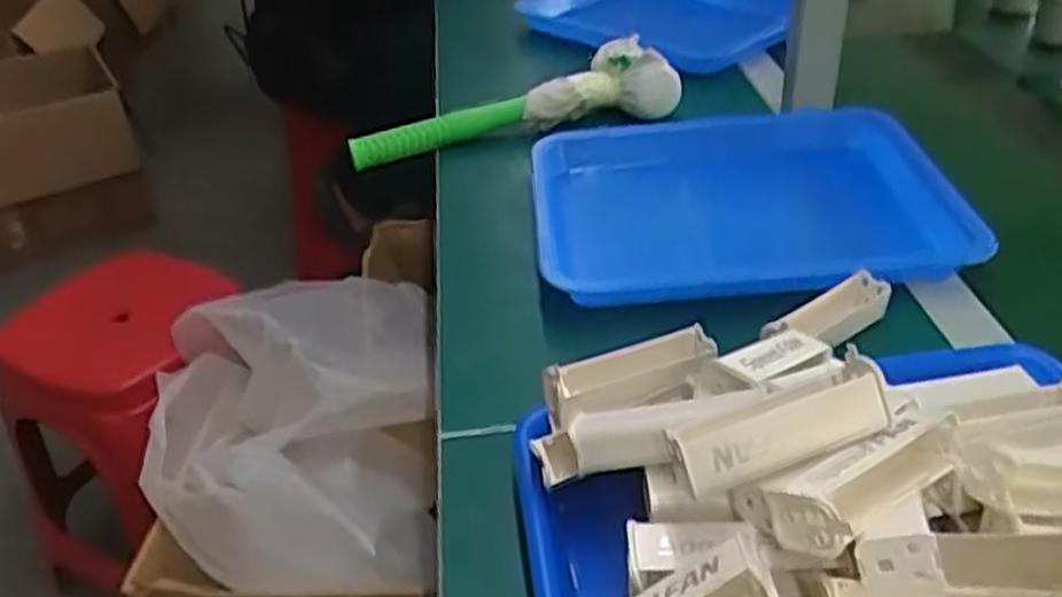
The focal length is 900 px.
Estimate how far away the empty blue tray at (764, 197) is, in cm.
76.4
